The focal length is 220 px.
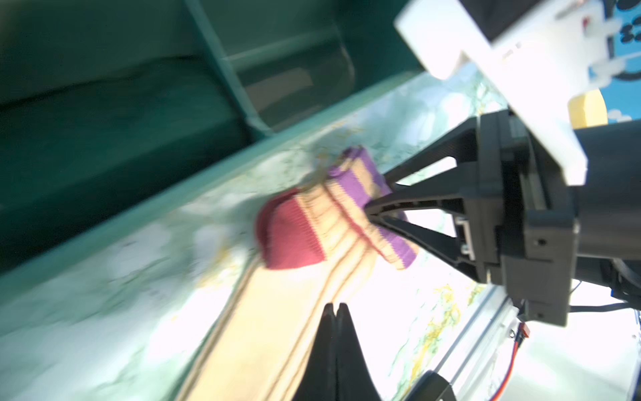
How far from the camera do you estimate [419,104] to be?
0.737 feet

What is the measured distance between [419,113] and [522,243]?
16.2 cm

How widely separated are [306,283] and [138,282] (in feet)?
0.321

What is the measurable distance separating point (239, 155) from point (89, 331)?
0.430 feet

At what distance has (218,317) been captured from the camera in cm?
14.0

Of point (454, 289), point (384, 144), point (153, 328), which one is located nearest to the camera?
point (153, 328)

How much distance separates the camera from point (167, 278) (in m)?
0.129

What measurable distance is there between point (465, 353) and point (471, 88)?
0.928 feet

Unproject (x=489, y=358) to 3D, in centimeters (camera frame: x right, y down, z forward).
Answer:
(18.3, 19.2, 26.5)

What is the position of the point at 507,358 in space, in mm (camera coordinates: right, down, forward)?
(216, 201, 278)

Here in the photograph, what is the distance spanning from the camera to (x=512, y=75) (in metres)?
0.080

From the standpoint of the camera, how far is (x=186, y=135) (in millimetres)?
86

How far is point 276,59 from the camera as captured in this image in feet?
0.517

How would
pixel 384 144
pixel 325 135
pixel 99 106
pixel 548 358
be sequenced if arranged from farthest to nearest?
pixel 548 358
pixel 384 144
pixel 325 135
pixel 99 106

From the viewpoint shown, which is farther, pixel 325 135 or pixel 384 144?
pixel 384 144

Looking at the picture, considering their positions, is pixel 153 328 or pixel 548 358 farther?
pixel 548 358

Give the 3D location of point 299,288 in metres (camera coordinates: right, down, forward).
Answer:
(-0.024, 0.070, 0.161)

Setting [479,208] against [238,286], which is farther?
[238,286]

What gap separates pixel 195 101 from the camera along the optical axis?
9.1cm

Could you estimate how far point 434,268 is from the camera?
9.05 inches

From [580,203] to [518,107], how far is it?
46 mm

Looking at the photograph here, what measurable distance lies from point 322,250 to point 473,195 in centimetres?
10.4

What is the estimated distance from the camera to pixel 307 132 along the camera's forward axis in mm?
79
